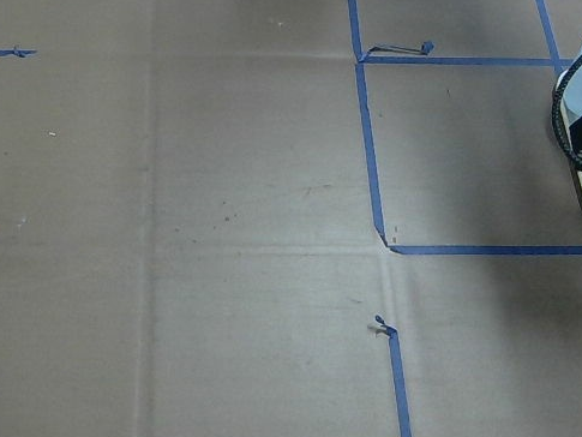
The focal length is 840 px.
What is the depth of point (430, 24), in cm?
101.7
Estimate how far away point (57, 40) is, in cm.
98.1
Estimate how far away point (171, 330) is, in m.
0.81
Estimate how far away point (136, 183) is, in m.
0.89
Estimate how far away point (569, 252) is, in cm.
87.2
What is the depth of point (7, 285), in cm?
83.0
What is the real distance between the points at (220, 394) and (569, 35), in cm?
59.9
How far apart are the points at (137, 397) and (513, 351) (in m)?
0.37
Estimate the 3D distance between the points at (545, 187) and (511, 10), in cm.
24.5
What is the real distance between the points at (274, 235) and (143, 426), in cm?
22.8
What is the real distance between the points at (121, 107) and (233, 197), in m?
0.16
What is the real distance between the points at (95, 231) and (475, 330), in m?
0.40
